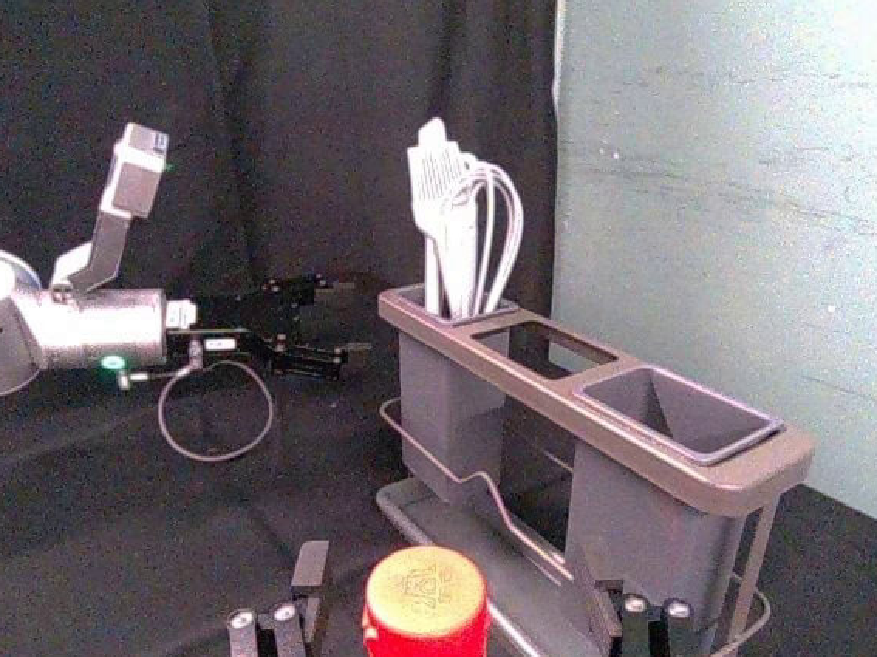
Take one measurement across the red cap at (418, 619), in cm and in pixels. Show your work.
Physical size ≈ 2.9 cm
Edges: (364, 619), (489, 619)
Size in pixels = 489 − 364 = 125 px
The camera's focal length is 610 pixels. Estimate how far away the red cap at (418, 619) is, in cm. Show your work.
Depth = focal length × physical size / size in pixels = 610 × 2.9 / 125 = 14.2 cm
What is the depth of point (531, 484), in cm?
46.5
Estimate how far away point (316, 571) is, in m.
0.143
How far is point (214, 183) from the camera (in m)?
0.807
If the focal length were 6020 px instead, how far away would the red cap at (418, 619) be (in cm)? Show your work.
Depth = focal length × physical size / size in pixels = 6020 × 2.9 / 125 = 139.7 cm
